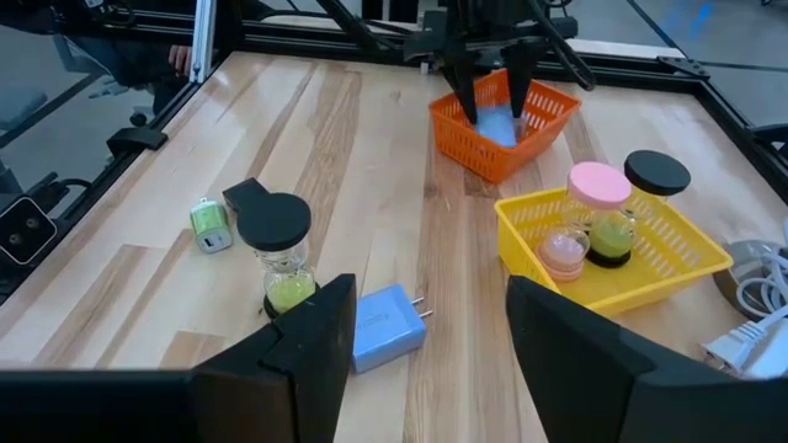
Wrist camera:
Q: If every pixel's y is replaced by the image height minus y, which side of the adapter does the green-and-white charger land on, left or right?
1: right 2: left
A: 2
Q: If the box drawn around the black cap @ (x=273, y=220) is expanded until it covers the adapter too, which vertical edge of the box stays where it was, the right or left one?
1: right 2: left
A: 2
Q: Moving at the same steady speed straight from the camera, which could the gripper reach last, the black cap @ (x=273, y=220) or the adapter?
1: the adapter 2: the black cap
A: 1
